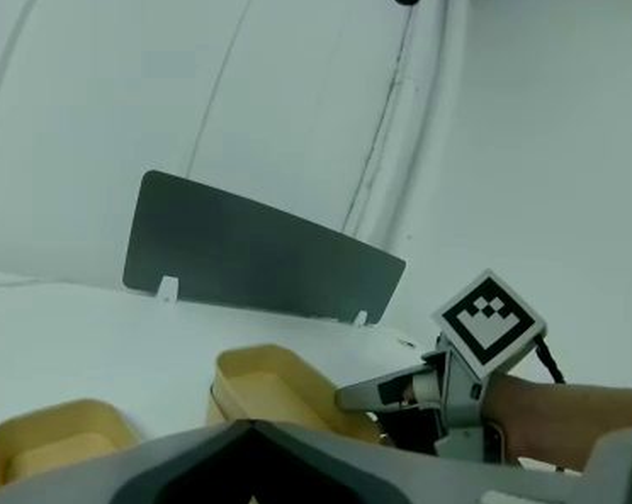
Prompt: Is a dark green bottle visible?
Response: no

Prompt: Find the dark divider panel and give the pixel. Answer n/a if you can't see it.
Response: (260, 252)

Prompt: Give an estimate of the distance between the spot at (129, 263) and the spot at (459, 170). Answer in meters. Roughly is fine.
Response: 1.12

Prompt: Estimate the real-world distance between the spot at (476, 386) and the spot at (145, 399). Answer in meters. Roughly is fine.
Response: 0.31

